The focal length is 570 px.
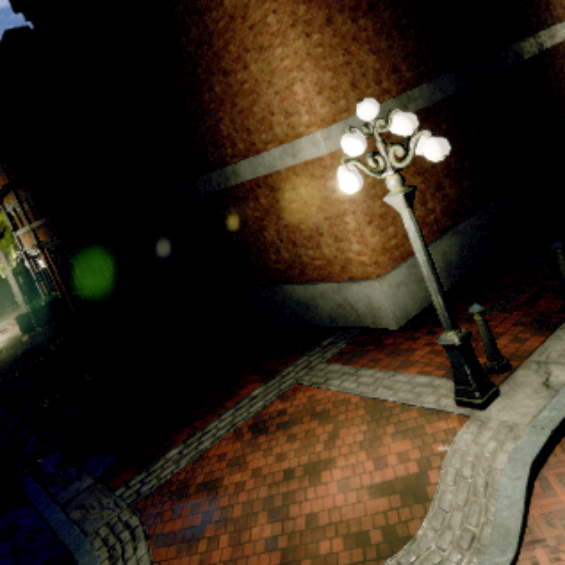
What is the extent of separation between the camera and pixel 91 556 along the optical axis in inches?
267

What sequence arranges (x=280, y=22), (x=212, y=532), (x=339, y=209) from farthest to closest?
(x=339, y=209) → (x=280, y=22) → (x=212, y=532)

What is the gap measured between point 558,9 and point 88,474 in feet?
46.9

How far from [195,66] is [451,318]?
6993 millimetres

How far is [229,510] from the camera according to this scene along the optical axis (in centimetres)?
684

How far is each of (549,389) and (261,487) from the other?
3.41 m

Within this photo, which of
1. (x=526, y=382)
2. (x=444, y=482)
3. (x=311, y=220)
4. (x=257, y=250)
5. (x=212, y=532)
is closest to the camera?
(x=444, y=482)

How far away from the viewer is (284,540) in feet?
20.2

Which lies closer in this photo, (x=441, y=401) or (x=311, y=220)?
(x=441, y=401)

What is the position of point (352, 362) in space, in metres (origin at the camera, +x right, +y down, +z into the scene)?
(1.03, 1.22, 9.34)

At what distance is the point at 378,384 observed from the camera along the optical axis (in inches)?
328

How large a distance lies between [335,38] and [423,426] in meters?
6.32

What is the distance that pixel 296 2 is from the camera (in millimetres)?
9031

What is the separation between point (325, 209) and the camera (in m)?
9.98

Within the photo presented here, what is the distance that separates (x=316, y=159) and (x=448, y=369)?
3873 mm

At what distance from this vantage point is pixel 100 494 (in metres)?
8.13

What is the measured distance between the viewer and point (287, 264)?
11.5 metres

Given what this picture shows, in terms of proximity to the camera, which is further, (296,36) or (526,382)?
(296,36)

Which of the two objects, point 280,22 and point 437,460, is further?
point 280,22

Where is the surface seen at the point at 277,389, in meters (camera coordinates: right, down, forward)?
(-0.14, 1.67, 9.34)

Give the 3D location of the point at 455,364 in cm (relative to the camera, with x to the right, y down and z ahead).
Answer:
(192, 90, 696)

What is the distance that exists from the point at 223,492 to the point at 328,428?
5.14 feet

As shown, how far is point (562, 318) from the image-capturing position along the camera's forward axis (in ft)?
27.3
